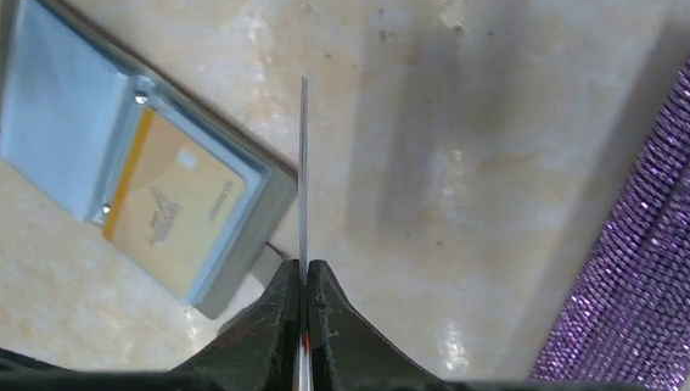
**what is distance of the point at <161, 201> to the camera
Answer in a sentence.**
The distance from the camera to the point at <161, 201> is 23.6 centimeters.

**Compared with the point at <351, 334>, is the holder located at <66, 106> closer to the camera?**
no

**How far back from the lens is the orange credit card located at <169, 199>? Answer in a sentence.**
The depth of the orange credit card located at <169, 199> is 23.3 centimeters.

